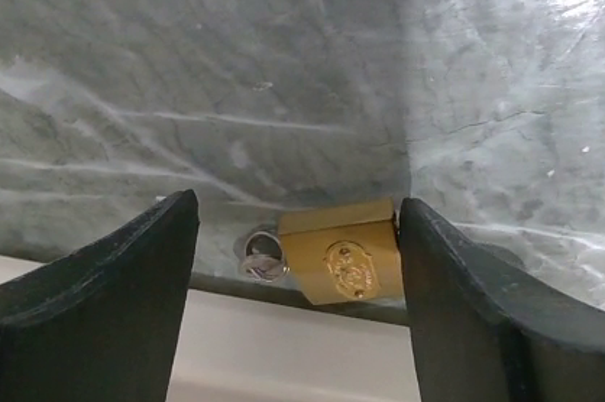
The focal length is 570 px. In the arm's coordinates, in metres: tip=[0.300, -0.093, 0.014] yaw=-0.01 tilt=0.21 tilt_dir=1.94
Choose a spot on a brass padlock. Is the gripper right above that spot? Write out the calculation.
Brass padlock: at (342, 255)
Going straight down, the gripper lands at: (300, 205)
Offset right in the image ~ 0.012 m
Offset up in the image ~ -0.013 m
Image right, in the arm's axes = (cos(yaw), sin(yaw)) = (cos(-0.01), sin(-0.01)) = (1.000, -0.010)
Image up, in the arm's axes = (-sin(yaw), cos(yaw)) = (0.010, 1.000)
Move = offset right * image right + offset up * image up = 0.012 * (1.000, -0.010) + (-0.013) * (0.010, 1.000) = (0.012, -0.013) m
Target = tip + move = (0.300, -0.093) + (0.012, -0.013) = (0.312, -0.106) m
Distance to move = sqrt(0.012**2 + (-0.013)**2) = 0.018 m
Lined up (within 0.02 m)? 0.018 < 0.02, so yes
